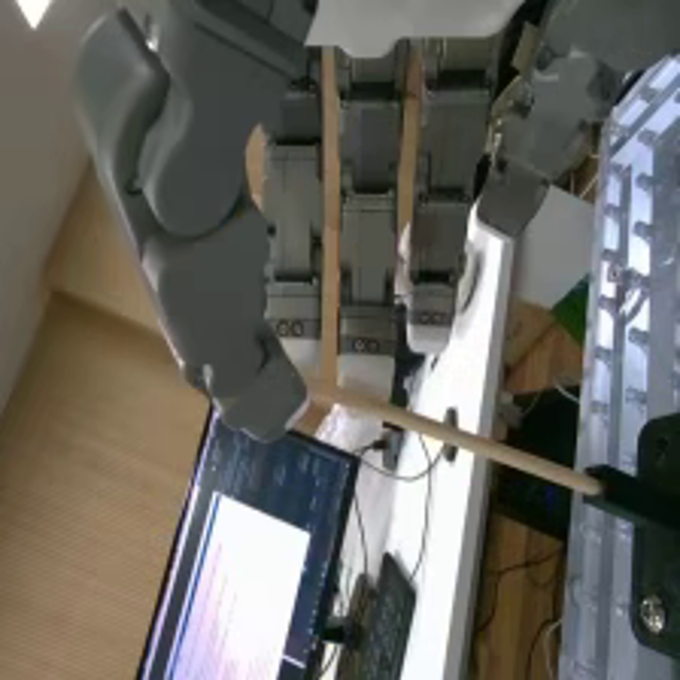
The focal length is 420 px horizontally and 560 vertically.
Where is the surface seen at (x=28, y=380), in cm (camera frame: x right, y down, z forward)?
(-184.9, 18.8, 241.5)

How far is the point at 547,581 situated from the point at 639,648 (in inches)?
54.04

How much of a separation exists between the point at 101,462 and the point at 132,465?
16.7 cm

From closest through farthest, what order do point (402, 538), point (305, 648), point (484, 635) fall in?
1. point (402, 538)
2. point (305, 648)
3. point (484, 635)

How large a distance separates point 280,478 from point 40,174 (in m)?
2.162

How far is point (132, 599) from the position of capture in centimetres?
228.1

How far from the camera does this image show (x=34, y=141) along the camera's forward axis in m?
2.081

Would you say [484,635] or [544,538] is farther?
[484,635]

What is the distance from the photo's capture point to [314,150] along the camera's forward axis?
15.9cm

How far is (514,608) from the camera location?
58.12 inches

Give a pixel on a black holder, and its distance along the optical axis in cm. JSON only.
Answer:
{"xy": [635, 502], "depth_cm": 14.8}

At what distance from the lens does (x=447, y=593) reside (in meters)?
0.494

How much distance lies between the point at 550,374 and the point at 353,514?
1.023 metres

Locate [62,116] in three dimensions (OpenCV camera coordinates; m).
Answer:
(-1.519, -0.900, 2.219)

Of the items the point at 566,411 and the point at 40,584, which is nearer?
the point at 566,411

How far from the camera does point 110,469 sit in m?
2.399

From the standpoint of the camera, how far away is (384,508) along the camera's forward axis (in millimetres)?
866

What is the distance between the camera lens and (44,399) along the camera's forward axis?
241.1cm

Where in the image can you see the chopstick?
(472, 441)
